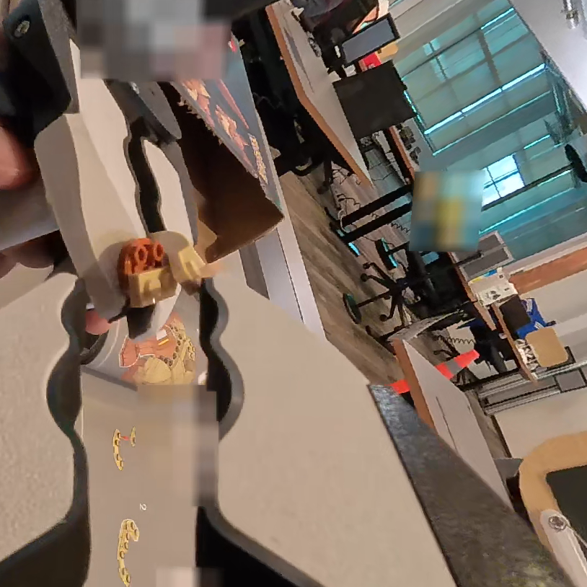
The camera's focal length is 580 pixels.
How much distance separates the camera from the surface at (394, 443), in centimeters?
8.9 cm
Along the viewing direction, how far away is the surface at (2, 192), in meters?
0.163 m
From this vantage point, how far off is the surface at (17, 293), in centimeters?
29.4 cm
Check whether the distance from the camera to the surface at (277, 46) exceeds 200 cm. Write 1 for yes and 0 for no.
1
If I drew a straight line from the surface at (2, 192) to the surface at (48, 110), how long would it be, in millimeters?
31 mm
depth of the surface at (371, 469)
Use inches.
3.3 in
